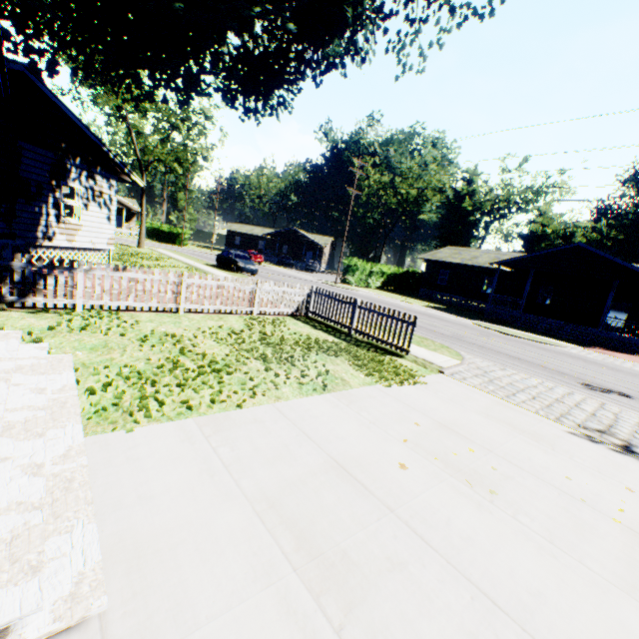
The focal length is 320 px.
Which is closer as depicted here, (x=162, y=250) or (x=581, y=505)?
(x=581, y=505)

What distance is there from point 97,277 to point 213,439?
6.71 meters

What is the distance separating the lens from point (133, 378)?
5188mm

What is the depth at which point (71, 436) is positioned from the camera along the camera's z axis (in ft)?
10.9

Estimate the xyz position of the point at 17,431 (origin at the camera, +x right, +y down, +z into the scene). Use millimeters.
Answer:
(-2810, 1045, 2973)

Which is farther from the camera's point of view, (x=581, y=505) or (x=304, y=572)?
(x=581, y=505)

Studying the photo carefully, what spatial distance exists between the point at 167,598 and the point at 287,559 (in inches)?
35.1

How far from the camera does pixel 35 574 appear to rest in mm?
1854

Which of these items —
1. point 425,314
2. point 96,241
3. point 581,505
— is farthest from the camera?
point 425,314

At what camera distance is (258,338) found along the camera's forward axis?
8.51m

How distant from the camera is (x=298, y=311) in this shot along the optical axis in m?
12.6

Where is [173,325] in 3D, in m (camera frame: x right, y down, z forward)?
(-3.87, 0.17, 8.45)

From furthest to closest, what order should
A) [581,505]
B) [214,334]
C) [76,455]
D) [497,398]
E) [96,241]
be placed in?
1. [96,241]
2. [214,334]
3. [497,398]
4. [581,505]
5. [76,455]

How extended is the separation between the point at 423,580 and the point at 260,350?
5.75 metres

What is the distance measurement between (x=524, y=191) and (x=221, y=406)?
62690 mm

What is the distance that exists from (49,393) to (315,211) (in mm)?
70608

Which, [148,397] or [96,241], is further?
[96,241]

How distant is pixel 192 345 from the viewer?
721 centimetres

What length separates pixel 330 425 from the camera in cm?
486

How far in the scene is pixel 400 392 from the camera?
6711 millimetres

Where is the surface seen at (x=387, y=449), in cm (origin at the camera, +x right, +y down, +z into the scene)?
(96, 184, 450)

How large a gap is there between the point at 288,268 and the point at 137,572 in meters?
47.2

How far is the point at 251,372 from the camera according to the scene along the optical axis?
6309 millimetres
